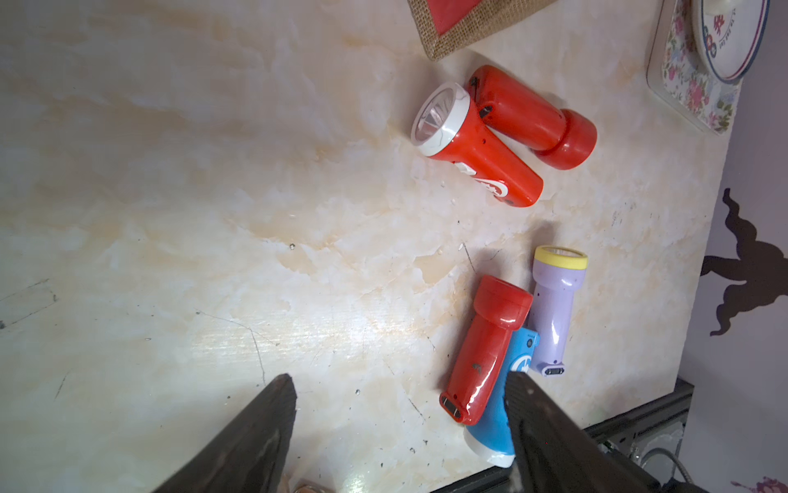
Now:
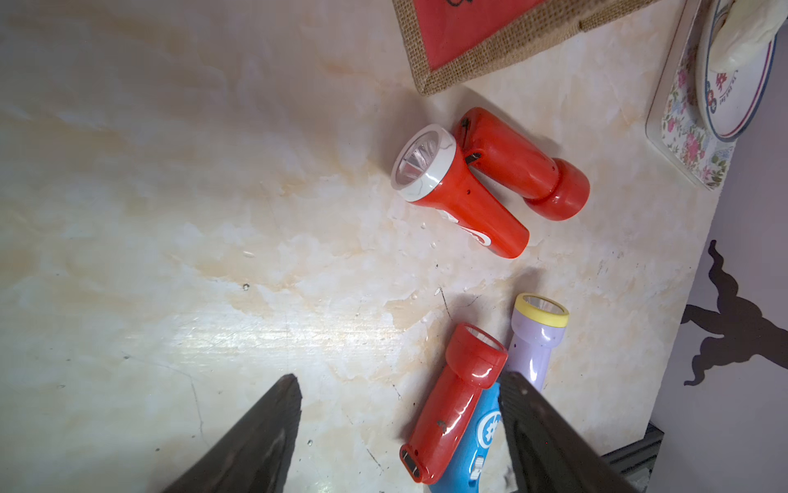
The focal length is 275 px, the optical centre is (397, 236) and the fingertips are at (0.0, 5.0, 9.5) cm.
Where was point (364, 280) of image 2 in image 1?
[394, 237]
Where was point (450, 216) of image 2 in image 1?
[467, 168]
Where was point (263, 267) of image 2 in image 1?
[305, 227]
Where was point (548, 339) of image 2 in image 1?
[569, 284]
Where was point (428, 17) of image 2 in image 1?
out of view
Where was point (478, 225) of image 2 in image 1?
[494, 175]
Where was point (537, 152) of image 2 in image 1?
[544, 103]
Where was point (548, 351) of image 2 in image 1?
[571, 295]
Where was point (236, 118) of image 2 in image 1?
[273, 93]
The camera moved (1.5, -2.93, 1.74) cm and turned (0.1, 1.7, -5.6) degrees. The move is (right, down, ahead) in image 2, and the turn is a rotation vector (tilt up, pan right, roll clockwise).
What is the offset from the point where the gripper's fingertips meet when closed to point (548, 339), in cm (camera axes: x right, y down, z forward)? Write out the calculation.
Match in image 1: (569, 284)
Lens distortion: small, but non-square pixels can throw off triangulation
Depth ~ 24.4 cm
Right of the camera ~ 13.4 cm
Down from the camera ~ 8.5 cm
From the fingertips = (right, down, depth) - fingertips = (13.4, 8.5, 24.4) - (0.0, 5.0, 9.5) = (13.4, 3.5, 14.9) cm
Between the fingers? no
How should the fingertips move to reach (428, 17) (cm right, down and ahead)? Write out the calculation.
Match in image 1: out of view, so can't triangulate
Depth ~ 17.2 cm
Right of the camera ~ 1.9 cm
Down from the camera ~ -12.9 cm
From the fingertips = (right, down, depth) - fingertips = (1.9, -12.9, 17.2) - (0.0, 5.0, 9.5) = (1.9, -17.9, 7.7) cm
Between the fingers? no
